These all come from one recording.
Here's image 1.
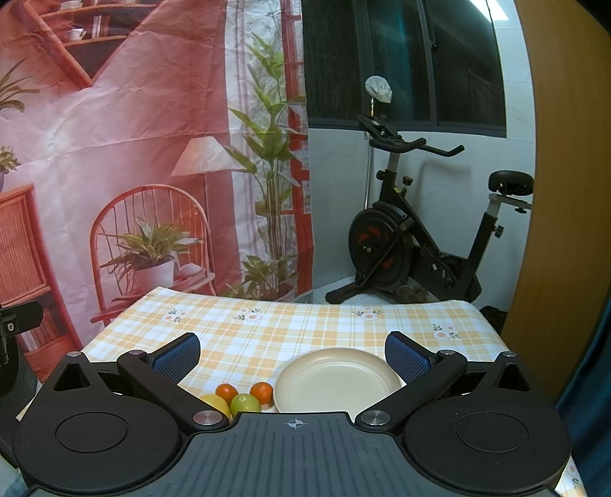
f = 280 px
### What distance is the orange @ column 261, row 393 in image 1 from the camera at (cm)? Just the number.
39.6

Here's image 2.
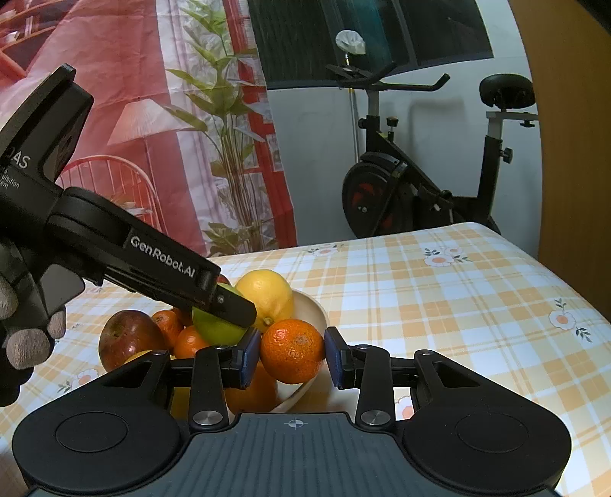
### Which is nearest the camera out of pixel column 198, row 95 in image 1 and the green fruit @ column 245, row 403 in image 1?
green fruit @ column 245, row 403 in image 1

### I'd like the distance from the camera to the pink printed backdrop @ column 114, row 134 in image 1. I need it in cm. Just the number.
61.3

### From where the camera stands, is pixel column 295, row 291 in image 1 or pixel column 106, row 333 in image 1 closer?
pixel column 106, row 333 in image 1

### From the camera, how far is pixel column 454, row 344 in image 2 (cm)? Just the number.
18.8

